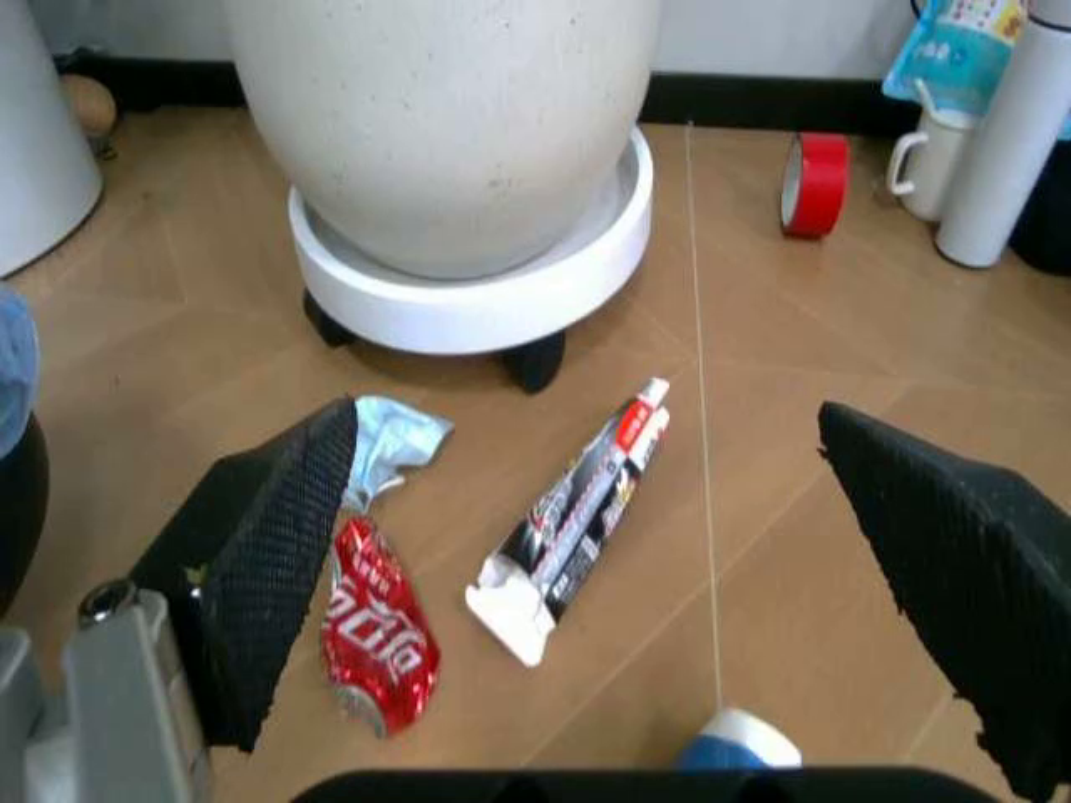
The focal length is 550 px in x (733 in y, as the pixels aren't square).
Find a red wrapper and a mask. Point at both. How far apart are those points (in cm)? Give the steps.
Red wrapper: at (382, 621), depth: about 38.5 cm
Mask: at (390, 449), depth: about 48.4 cm
Gap in the image plane: about 8.8 cm
Depth gap = 48.4 - 38.5 = 9.9 cm
Straight-line distance = sqrt(gap in the image plane^2 + depth gap^2) = sqrt(8.8^2 + 9.9^2) = 13.2 cm
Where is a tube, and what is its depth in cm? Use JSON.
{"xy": [578, 517], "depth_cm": 43.4}
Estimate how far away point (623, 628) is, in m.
0.420
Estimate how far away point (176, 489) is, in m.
0.509
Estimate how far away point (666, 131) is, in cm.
88.1
